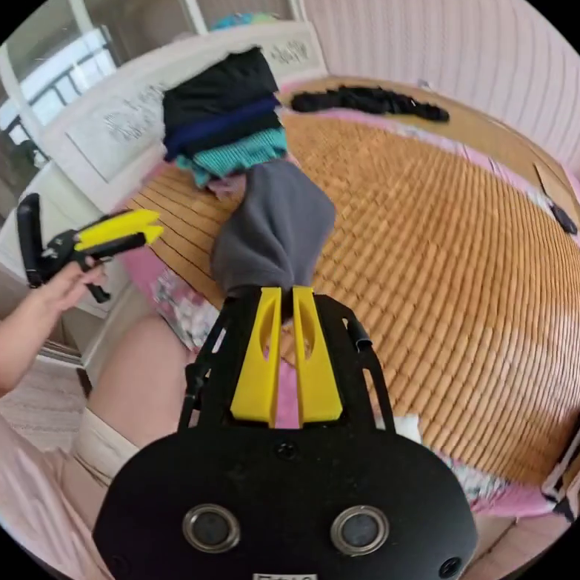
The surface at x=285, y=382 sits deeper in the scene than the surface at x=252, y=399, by 23.7 cm.
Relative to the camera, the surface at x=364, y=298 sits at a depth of 33.6 cm.
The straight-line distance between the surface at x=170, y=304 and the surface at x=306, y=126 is 80.9 cm.
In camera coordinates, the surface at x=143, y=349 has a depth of 32.3 cm.
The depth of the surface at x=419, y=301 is 31.7 cm.
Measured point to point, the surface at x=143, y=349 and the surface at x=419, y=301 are 50.7 cm apart.
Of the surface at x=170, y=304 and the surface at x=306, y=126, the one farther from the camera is the surface at x=306, y=126.
